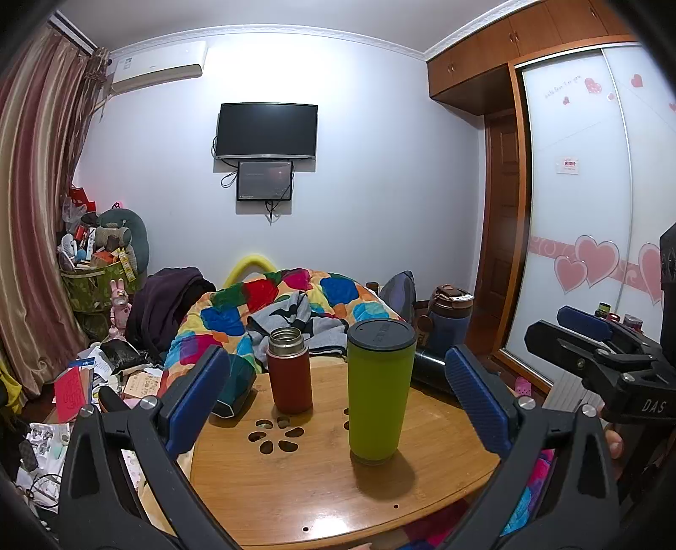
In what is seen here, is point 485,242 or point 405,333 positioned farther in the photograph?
point 485,242

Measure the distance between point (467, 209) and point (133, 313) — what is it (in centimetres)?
276.0

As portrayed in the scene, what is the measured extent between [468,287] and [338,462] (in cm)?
277.0

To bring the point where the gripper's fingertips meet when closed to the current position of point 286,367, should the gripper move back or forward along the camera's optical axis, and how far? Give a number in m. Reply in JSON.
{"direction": "forward", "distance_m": 0.193}

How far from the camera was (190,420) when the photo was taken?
68mm

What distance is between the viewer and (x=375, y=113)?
1879 mm

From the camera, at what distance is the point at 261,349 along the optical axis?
729mm

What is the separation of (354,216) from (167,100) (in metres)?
1.877

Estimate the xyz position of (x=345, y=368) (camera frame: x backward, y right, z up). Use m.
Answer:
(-0.479, 0.013, -0.183)

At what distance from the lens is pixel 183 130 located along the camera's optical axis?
1.499 meters

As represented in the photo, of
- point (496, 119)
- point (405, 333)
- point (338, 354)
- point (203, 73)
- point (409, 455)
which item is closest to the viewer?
point (405, 333)

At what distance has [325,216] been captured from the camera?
200.6 centimetres

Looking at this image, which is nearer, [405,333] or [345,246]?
[405,333]

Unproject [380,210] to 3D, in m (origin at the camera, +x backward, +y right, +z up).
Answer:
(-2.117, 0.353, 0.535)

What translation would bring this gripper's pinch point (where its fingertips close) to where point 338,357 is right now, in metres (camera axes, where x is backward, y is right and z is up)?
(-0.534, 0.001, -0.188)

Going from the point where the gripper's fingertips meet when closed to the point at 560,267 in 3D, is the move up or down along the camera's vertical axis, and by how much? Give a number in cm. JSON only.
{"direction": "up", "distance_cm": 7.2}

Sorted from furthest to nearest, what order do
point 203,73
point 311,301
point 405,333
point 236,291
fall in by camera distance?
point 203,73
point 311,301
point 236,291
point 405,333

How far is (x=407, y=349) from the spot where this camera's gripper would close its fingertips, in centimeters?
10.4

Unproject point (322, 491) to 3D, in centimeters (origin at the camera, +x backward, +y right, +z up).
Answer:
(-21.5, -1.8, -24.4)

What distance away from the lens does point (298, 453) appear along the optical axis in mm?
272

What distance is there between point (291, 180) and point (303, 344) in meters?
1.678

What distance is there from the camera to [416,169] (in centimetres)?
211.0

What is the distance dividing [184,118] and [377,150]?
1.598 m

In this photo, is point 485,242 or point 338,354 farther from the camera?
point 485,242

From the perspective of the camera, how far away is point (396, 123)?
194.9 centimetres

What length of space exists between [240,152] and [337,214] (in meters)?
0.905

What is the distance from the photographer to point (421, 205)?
2.211 metres
